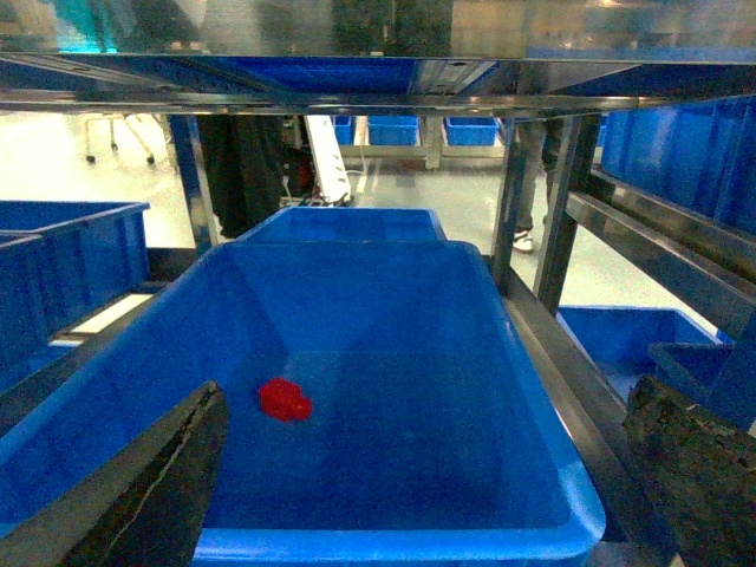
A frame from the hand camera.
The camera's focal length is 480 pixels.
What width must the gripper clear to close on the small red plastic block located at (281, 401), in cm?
Maybe 5.6 cm.
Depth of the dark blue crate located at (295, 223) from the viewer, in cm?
That's 104.9 cm.
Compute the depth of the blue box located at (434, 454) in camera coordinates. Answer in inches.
About 19.5 in.
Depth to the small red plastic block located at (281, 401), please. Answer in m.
0.536 m from the camera.
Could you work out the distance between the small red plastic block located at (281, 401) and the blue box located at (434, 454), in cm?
They're about 17.9 cm apart.
